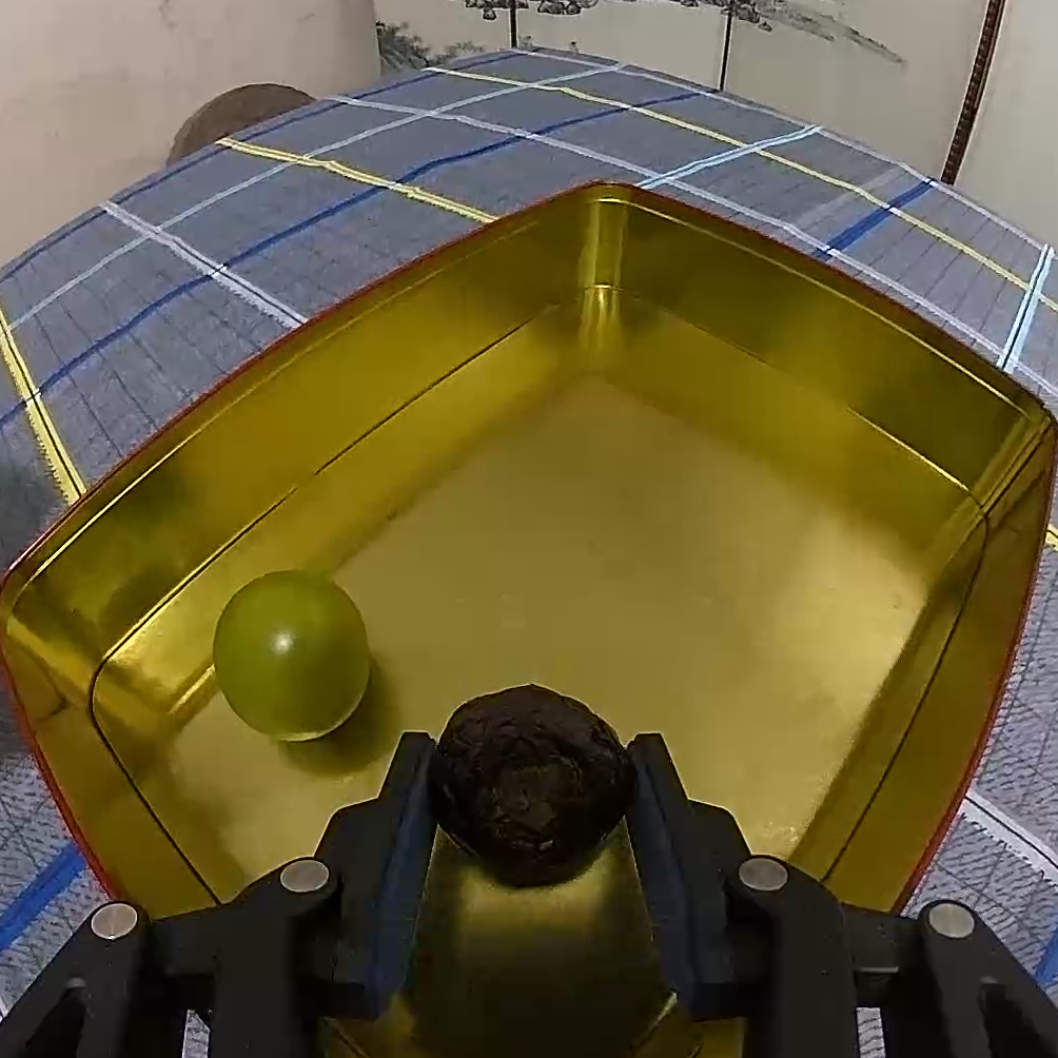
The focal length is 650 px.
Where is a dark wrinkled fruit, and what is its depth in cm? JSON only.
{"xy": [531, 783], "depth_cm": 10.1}
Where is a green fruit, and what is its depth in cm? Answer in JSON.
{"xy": [292, 657], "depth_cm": 12.2}
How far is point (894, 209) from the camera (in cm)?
30.8
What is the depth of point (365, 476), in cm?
18.6
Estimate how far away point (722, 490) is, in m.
0.182
